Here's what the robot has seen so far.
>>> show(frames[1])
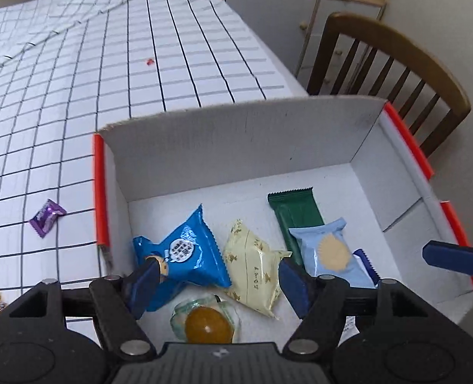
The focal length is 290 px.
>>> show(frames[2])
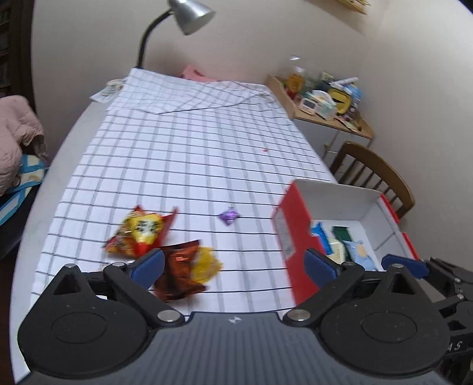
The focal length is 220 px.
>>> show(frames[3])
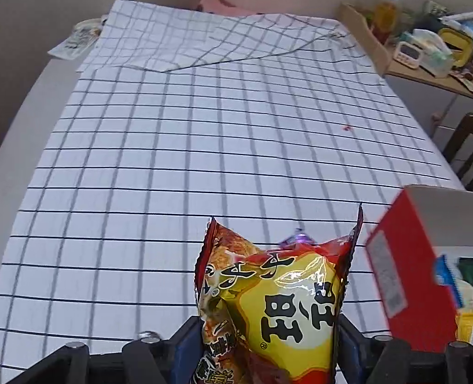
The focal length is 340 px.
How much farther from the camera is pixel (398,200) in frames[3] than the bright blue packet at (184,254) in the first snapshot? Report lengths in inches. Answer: 5.1 inches
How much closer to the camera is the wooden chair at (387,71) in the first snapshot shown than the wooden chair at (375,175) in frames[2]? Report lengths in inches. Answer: 11.2 inches
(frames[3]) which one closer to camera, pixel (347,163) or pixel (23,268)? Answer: pixel (23,268)
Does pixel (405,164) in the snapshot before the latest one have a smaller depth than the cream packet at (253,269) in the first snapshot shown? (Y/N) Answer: N
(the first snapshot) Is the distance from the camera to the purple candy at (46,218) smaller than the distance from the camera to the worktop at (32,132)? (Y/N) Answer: Y
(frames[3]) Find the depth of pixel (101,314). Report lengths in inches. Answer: 12.1 inches
